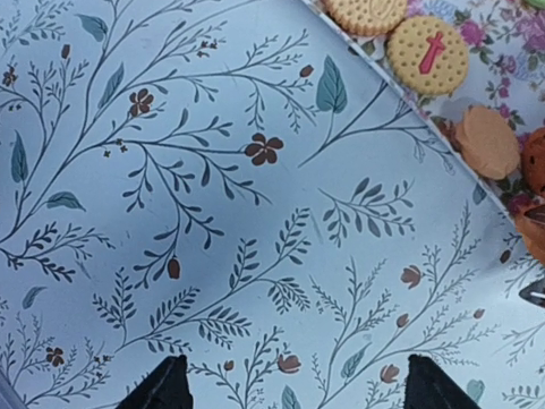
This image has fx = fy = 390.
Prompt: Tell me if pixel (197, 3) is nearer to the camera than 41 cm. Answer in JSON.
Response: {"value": true}

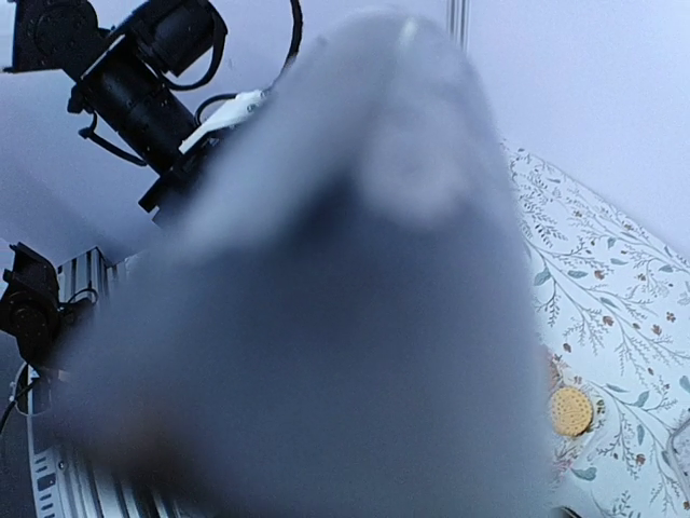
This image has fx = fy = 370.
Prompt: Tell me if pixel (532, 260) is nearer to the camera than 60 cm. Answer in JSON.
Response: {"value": true}

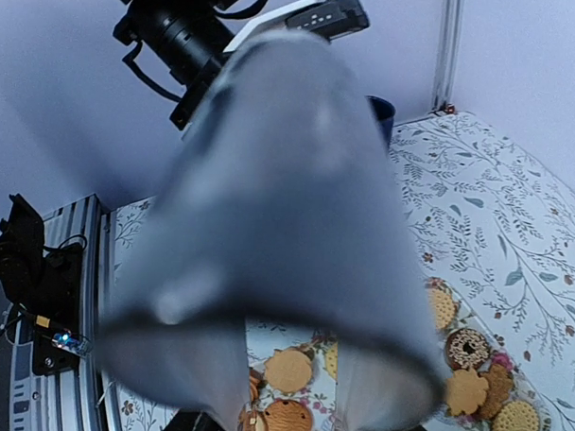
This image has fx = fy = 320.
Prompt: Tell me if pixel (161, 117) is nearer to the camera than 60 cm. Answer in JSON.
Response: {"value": true}

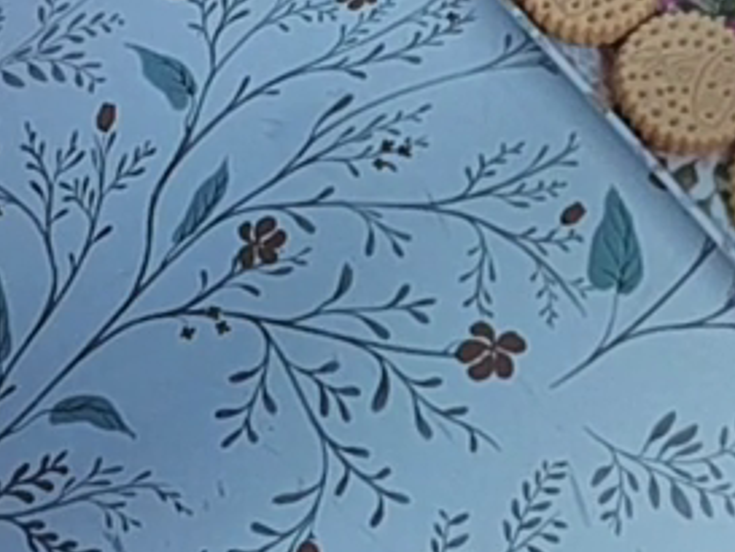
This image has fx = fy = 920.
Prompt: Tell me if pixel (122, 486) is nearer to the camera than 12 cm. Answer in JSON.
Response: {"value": false}

